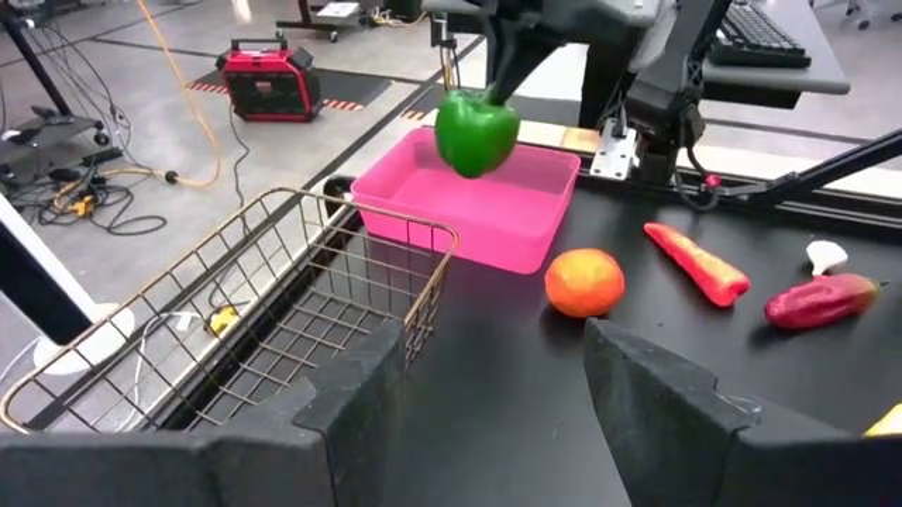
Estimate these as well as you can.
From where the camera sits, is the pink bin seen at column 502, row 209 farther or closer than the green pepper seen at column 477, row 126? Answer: farther
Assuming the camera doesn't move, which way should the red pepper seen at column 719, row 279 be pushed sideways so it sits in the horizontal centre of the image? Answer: left
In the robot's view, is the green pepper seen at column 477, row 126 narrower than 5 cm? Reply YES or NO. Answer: NO
